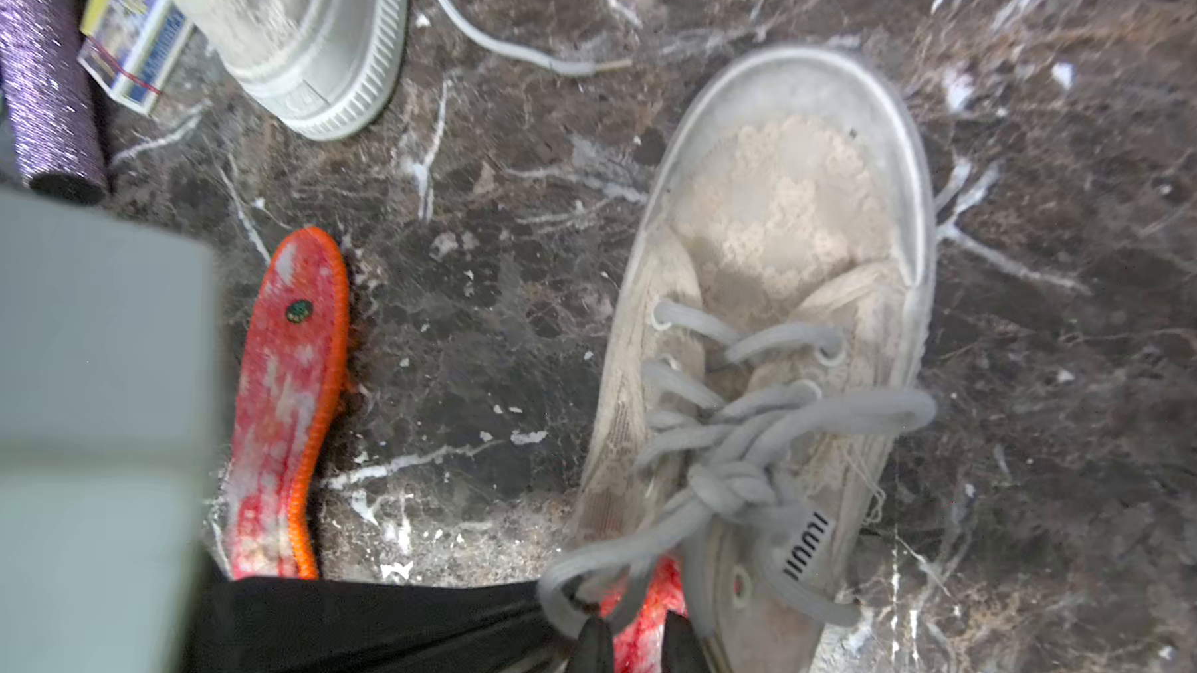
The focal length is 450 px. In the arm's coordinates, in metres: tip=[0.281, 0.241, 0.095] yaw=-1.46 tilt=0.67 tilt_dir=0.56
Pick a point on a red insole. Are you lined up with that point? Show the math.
Red insole: at (650, 602)
Where the gripper would land if lowered straight down: (640, 622)
Error right in the image ≈ 0.000 m
Error up in the image ≈ 0.002 m
Image right, in the arm's axes = (cos(yaw), sin(yaw)) = (cos(-1.46), sin(-1.46)) = (0.111, -0.994)
Image up, in the arm's axes = (-sin(yaw), cos(yaw)) = (0.994, 0.111)
Move = error right × image right + error up × image up = 0.000 × (0.111, -0.994) + 0.002 × (0.994, 0.111) = (0.002, 0.000) m
Target = tip + move = (0.281, 0.241) + (0.002, 0.000) = (0.283, 0.241) m
Length of the move = √(0.002² + 0.000²) = 0.002 m
Lined up (within 0.02 m)? 0.002 < 0.02, so yes
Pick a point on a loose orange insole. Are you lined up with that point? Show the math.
Loose orange insole: at (290, 394)
Where the gripper would land if lowered straight down: (640, 622)
Error right in the image ≈ -0.207 m
Error up in the image ≈ 0.058 m
Image right, in the arm's axes = (cos(yaw), sin(yaw)) = (cos(-1.46), sin(-1.46)) = (0.111, -0.994)
Image up, in the arm's axes = (-sin(yaw), cos(yaw)) = (0.994, 0.111)
Move = error right × image right + error up × image up = -0.207 × (0.111, -0.994) + 0.058 × (0.994, 0.111) = (0.035, 0.212) m
Target = tip + move = (0.281, 0.241) + (0.035, 0.212) = (0.316, 0.453) m
Length of the move = √(0.035² + 0.212²) = 0.215 m
Lined up (within 0.02 m)? 0.215 ≥ 0.02, so no
